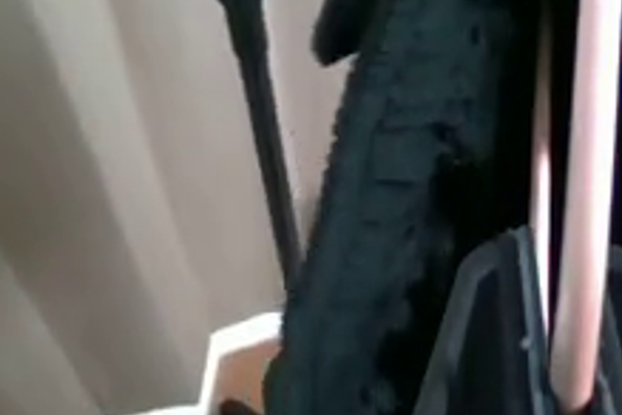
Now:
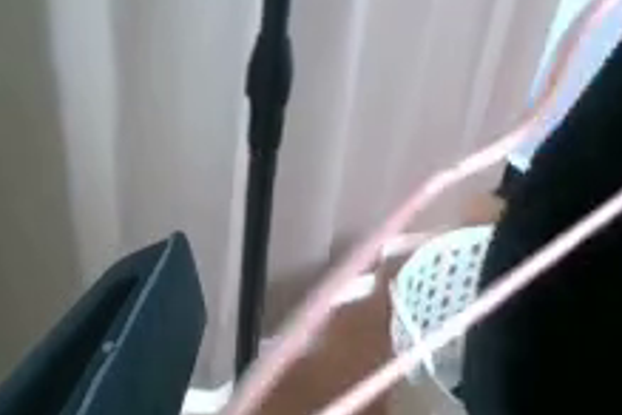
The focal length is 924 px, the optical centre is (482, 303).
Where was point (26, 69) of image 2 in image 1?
[8, 16]
